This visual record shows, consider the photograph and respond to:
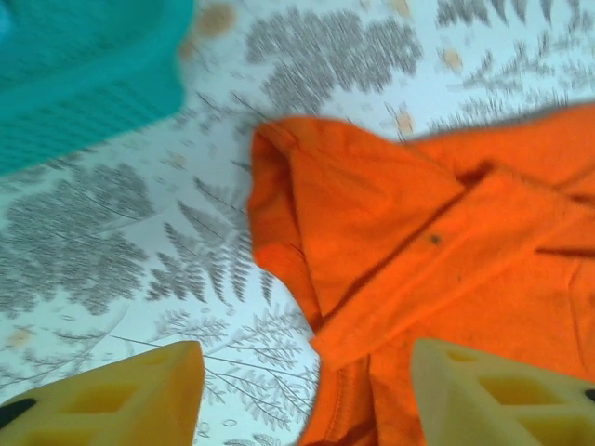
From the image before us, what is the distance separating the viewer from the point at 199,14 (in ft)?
0.923

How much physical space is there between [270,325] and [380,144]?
0.458 ft

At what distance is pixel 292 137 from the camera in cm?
23.0

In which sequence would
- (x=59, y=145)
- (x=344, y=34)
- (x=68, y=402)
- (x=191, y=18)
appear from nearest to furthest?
(x=68, y=402) < (x=191, y=18) < (x=59, y=145) < (x=344, y=34)

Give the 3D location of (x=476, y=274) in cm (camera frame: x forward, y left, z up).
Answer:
(22.5, -11.0, -3.2)

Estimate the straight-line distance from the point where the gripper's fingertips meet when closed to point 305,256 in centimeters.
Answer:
13.7

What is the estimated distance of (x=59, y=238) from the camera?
0.255 metres

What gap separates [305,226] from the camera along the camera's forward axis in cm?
23.0

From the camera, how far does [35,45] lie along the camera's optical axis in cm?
27.5

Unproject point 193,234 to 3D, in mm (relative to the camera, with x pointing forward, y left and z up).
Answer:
(250, 74, -8)

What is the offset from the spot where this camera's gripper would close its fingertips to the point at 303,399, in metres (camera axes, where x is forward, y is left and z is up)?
(0.134, 0.000, -0.077)

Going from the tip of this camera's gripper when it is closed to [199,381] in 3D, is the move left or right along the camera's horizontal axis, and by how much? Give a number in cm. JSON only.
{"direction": "left", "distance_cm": 2.7}

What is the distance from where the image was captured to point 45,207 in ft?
0.851

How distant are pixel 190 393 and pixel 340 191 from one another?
0.171 meters

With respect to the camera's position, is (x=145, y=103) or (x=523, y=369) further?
(x=145, y=103)

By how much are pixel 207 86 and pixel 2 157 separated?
0.480ft

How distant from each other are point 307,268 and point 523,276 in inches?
5.36

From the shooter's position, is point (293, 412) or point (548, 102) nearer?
point (293, 412)

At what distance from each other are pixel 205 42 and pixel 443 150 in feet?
0.640

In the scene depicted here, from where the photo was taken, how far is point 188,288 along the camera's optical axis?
0.244 metres

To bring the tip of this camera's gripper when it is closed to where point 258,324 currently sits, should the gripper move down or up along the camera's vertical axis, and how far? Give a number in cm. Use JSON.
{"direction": "down", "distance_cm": 3.2}

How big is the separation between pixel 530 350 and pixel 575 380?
0.607ft

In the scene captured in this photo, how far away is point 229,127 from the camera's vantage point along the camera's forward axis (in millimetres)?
263

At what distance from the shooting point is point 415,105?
25.9cm

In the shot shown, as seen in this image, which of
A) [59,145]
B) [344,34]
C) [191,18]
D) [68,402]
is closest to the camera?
[68,402]

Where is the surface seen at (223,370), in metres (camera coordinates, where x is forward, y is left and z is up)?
(0.233, 0.050, -0.095)
